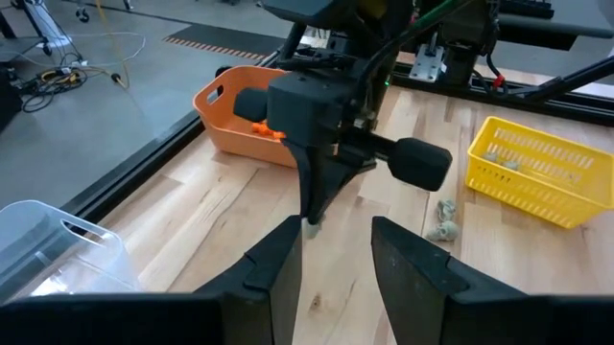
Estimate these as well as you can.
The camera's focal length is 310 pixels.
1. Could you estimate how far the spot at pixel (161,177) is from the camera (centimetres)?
I'd estimate 42.5 cm.
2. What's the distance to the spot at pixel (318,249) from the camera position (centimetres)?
It's about 34.4 cm away.
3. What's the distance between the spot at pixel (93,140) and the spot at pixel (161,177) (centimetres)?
The distance is about 182.9 cm.
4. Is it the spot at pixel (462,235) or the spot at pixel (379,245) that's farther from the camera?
It's the spot at pixel (462,235).
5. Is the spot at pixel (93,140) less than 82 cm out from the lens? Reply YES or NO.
NO
